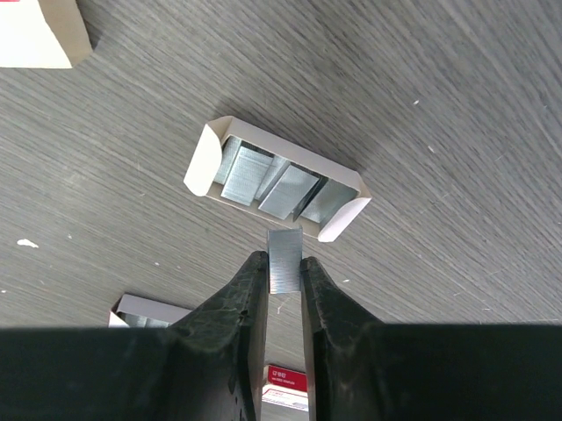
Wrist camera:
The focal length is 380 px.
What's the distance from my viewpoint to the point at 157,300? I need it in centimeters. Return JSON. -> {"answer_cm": 23.3}
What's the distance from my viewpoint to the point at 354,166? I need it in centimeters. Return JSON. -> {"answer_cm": 15.0}
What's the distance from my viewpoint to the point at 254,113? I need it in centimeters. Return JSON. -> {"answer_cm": 13.7}
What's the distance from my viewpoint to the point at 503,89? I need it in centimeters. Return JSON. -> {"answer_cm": 12.3}
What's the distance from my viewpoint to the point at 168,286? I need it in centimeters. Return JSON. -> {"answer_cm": 22.2}
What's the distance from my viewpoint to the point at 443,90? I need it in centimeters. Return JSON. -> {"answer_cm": 12.5}
